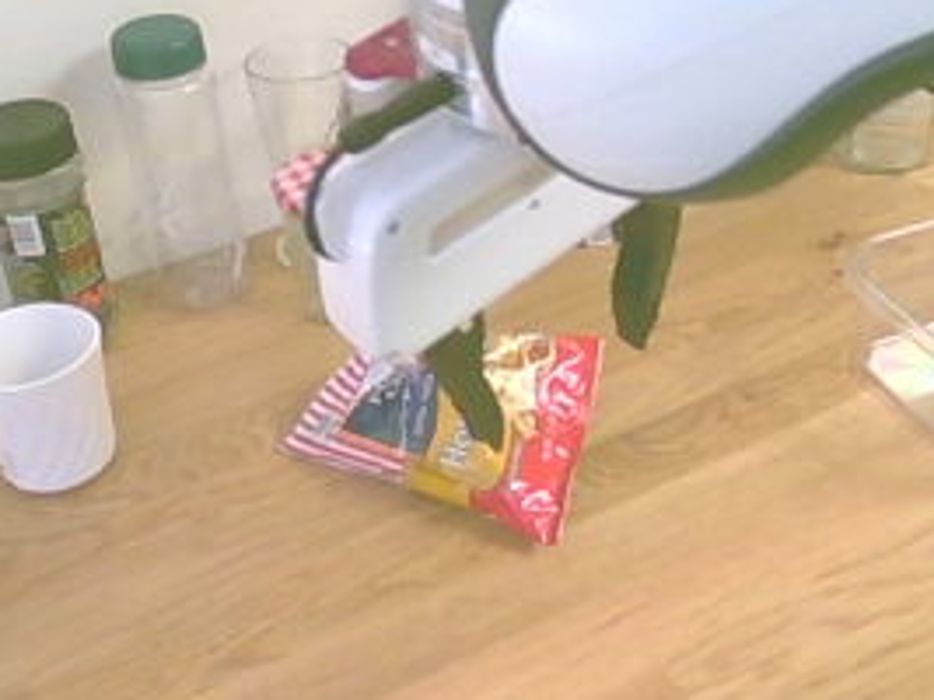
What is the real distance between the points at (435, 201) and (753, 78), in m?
0.18
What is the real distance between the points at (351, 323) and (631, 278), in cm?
15.9
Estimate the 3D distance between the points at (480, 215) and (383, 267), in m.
0.05
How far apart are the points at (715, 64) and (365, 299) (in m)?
0.20
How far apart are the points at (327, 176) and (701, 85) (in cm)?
17.9
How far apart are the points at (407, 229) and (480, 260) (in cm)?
4.5
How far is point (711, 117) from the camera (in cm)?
31.6
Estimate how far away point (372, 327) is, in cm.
49.6
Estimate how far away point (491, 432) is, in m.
0.60
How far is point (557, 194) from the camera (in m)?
0.52
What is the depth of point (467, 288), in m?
0.52
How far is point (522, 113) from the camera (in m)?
0.34
